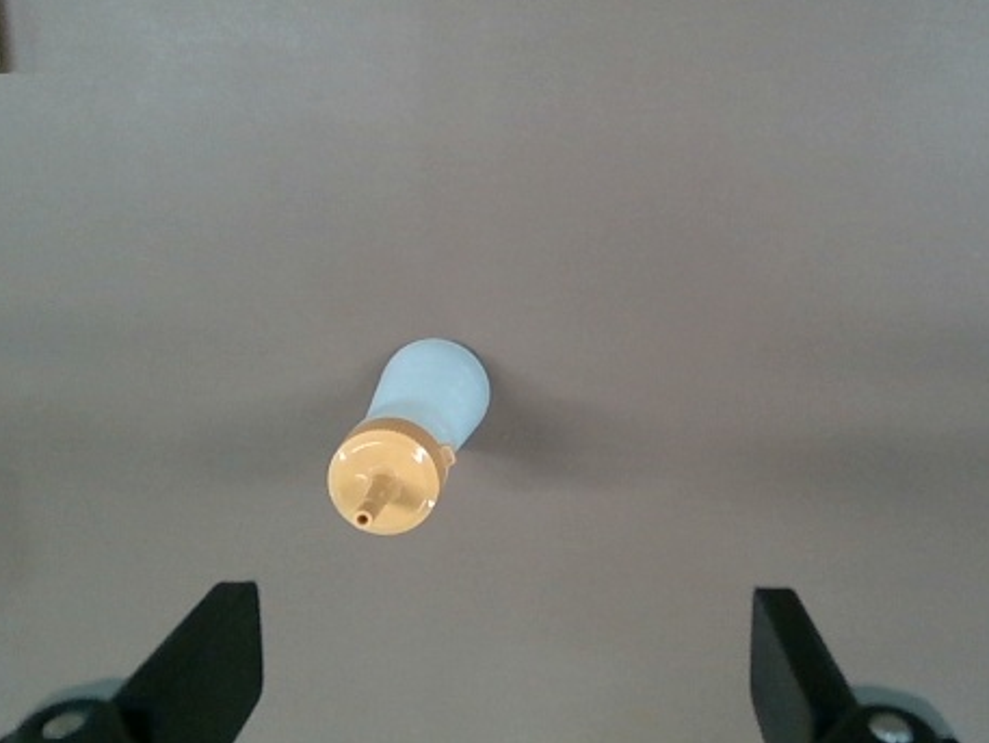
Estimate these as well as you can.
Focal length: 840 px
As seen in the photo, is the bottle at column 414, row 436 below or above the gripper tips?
Above.
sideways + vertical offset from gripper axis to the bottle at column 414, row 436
Left 5.9 cm; down 3.0 cm.
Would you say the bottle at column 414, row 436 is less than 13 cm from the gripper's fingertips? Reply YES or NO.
NO.
